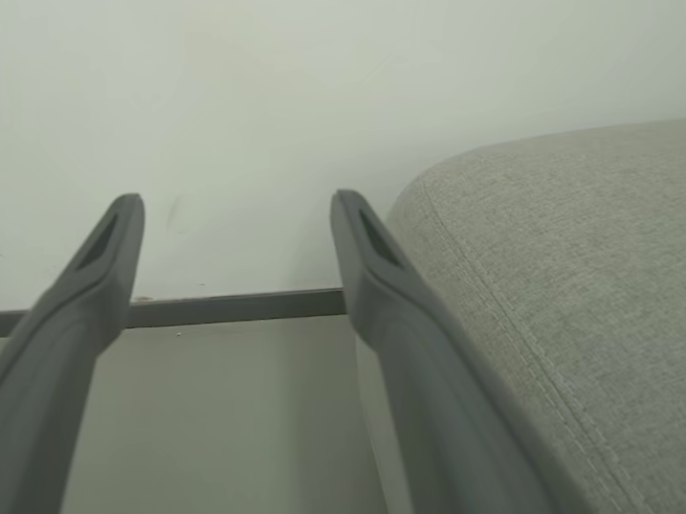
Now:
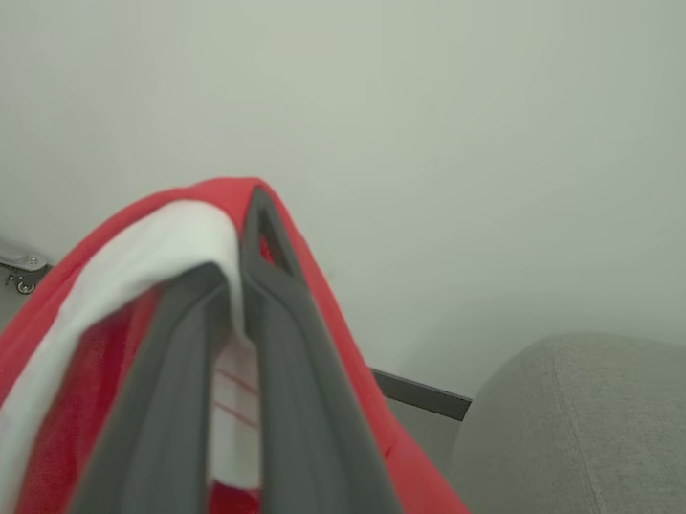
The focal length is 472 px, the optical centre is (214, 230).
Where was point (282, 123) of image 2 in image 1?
[31, 31]
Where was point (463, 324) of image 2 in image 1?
[328, 210]
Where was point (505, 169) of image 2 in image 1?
[312, 5]
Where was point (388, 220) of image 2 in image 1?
[206, 116]
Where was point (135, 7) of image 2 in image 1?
out of view
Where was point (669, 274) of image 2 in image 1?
[519, 75]
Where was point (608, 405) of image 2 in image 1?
[515, 230]
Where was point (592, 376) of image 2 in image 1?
[483, 202]
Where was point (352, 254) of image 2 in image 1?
[181, 172]
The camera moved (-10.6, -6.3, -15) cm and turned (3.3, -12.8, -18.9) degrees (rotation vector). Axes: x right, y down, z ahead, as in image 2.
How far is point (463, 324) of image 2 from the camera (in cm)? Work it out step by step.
Same point in image 1: (328, 210)
Lens distortion: small
With the camera's turn undone = (328, 210) rotated by (-3.3, 12.8, 18.9) degrees = (442, 296)
Disparity in y = 296 - 324 = -28 px
Pixels from centre = 296 - 230 = 66 px
Depth = (focal length × move down - pixels from centre × move ahead) / disparity = (472 × (-6.3) - 66 × (-15)) / (-28) = (-2973.6 - (-990)) / (-28) = -1983.6 / (-28) = 70.8 cm
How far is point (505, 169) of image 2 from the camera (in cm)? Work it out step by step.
Same point in image 1: (312, 5)
Lens distortion: small
With the camera's turn undone = (312, 5) rotated by (-3.3, 12.8, 18.9) degrees = (494, 82)
Disparity in y = 82 - 169 = -87 px
Pixels from centre = 82 - 230 = -148 px
Depth = (focal length × move down - pixels from centre × move ahead) / disparity = (472 × (-6.3) - (-148) × (-15)) / (-87) = (-2973.6 - 2220) / (-87) = -5193.6 / (-87) = 59.7 cm
